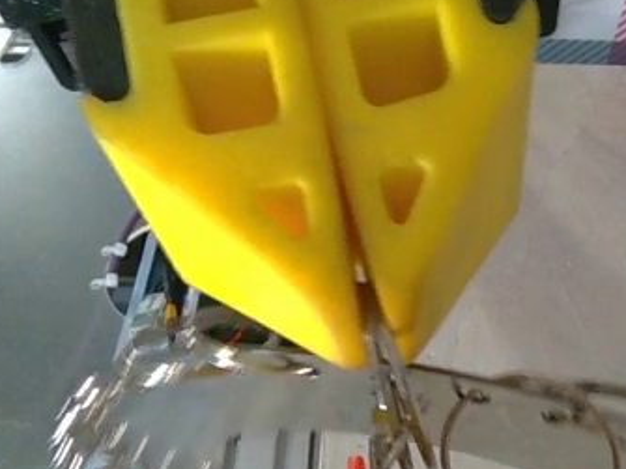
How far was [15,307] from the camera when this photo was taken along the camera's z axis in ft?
1.66

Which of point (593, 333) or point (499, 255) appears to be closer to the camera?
point (593, 333)

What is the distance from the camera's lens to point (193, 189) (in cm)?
7.6

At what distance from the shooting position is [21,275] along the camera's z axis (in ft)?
1.72

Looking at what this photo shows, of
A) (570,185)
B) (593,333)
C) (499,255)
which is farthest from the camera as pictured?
(570,185)

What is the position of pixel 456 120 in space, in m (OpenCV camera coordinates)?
(0.015, -0.012, 0.076)

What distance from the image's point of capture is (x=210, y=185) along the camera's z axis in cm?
7.6

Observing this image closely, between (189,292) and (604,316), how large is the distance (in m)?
0.28

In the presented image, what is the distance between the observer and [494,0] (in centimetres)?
7.8

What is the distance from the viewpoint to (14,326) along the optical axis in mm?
494

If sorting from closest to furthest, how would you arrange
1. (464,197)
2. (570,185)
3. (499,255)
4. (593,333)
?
(464,197) → (593,333) → (499,255) → (570,185)

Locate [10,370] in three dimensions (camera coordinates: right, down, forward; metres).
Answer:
(-0.190, 0.087, 0.471)

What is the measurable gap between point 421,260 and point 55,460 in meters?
0.40

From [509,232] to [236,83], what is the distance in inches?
18.67

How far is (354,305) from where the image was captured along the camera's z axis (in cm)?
7.5

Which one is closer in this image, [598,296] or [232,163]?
[232,163]

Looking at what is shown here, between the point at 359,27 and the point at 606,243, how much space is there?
0.49 meters

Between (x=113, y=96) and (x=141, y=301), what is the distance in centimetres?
44.2

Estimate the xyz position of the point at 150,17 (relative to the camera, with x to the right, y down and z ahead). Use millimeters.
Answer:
(-17, -23, 82)

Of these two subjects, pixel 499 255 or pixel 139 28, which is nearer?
pixel 139 28

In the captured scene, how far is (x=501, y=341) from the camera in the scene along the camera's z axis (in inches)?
18.46

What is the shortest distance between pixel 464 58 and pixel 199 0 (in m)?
0.03

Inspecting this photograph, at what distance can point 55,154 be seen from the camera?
0.60 meters
